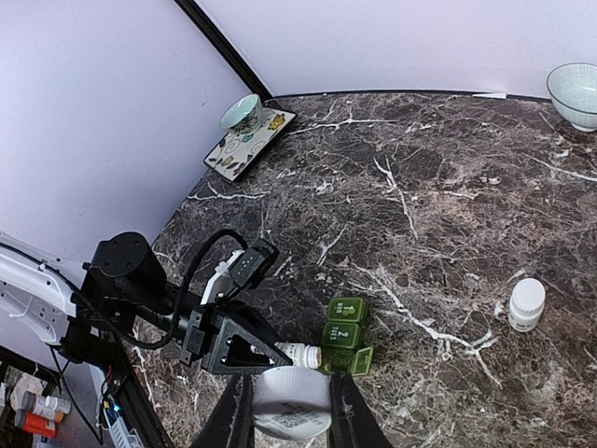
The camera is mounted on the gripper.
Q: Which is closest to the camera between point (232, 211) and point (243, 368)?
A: point (243, 368)
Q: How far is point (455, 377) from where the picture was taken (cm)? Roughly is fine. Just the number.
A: 25
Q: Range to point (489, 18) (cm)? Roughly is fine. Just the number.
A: 33
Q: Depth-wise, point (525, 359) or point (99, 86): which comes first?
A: point (525, 359)
